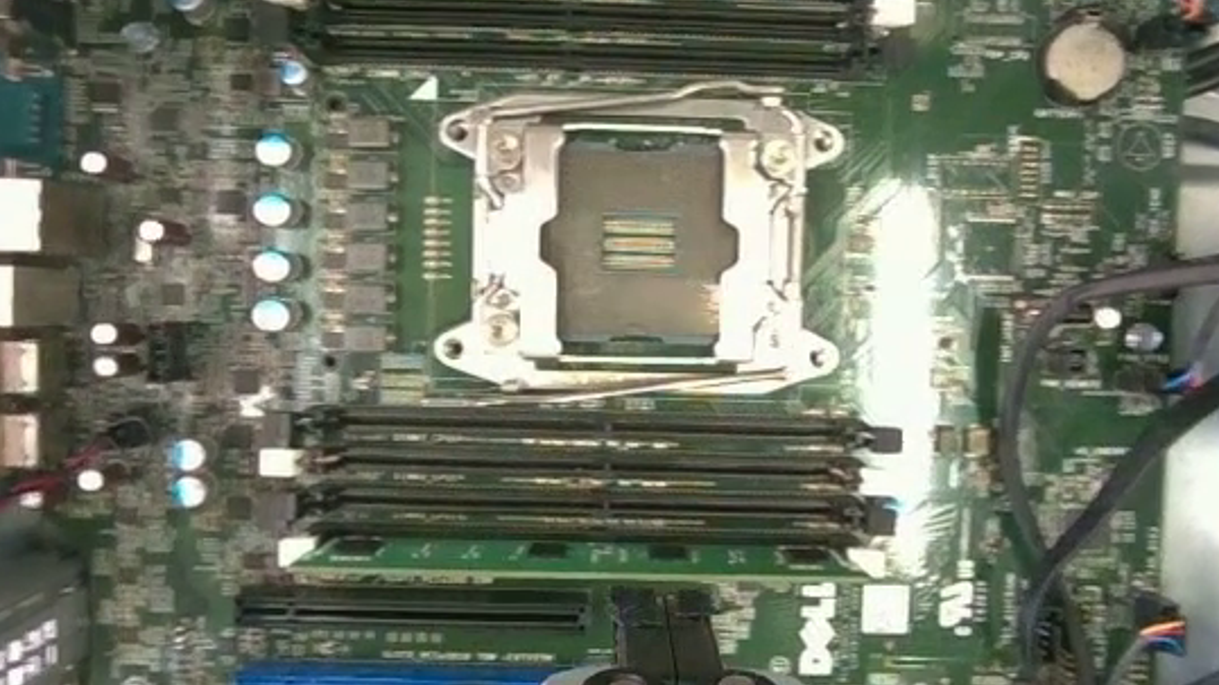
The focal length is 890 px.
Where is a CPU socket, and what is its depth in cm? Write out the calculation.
Position in the image: (636, 218)
Edge pixels: (473, 239), (801, 239)
Size in pixels = 801 - 473 = 328 px
Real size ≈ 8.4 cm
Distance = focal length × real size / size in pixels = 890 × 8.4 / 328 = 22.8 cm
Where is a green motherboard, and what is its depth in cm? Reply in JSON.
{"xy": [315, 451], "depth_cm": 22.0}
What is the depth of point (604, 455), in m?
0.232
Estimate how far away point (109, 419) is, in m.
0.228
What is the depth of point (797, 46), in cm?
22.8
